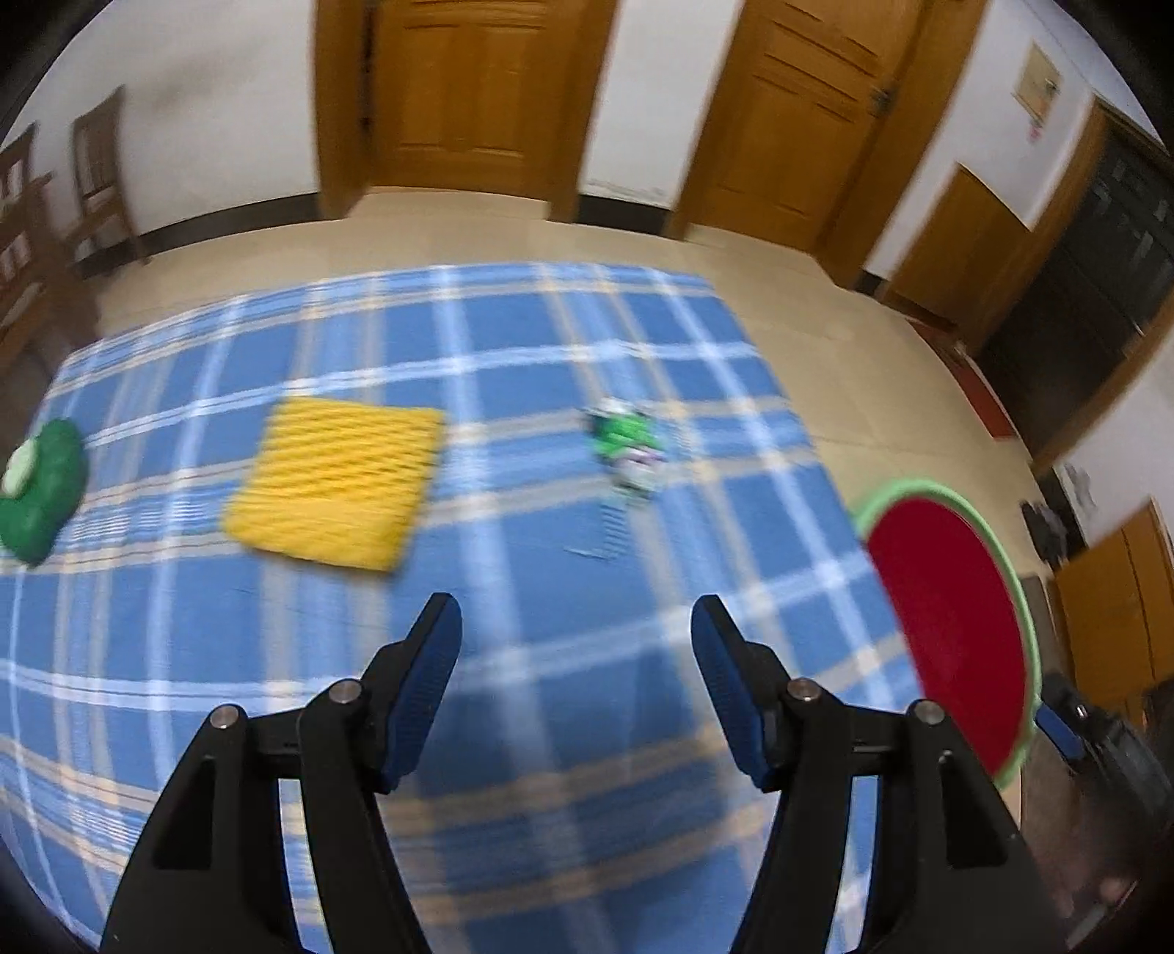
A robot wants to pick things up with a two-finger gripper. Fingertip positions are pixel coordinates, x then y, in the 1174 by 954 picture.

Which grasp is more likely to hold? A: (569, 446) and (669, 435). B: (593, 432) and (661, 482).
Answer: A

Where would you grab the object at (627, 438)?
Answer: [[576, 446], [668, 444]]

